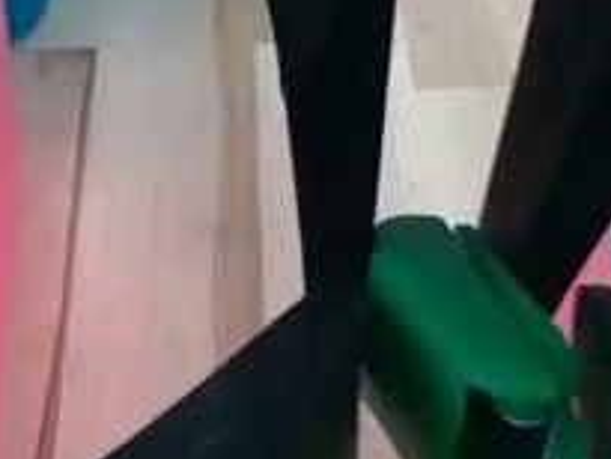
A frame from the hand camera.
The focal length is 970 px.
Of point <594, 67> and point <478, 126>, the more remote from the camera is point <478, 126>.
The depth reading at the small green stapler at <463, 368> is 3.6 inches.
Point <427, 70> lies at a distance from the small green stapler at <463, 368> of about 7.4 inches.
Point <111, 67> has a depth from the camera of 10.6 inches.
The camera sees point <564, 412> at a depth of 3.6 inches.
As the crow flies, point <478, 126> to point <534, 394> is 6.9 inches.
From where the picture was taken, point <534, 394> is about 3.5 inches away.
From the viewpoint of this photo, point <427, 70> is 10.6 inches away.
